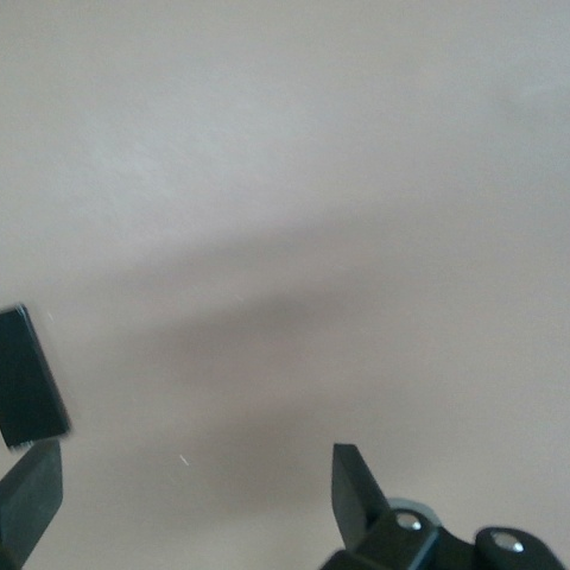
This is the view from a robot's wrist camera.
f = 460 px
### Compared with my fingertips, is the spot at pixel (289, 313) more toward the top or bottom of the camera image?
top

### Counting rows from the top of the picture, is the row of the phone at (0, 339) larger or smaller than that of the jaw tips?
smaller

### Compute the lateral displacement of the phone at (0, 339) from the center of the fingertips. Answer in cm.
left 24.0 cm

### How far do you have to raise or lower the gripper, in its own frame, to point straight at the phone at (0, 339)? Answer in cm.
down 3.6 cm

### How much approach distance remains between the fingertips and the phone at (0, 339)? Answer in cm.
around 33.7 cm

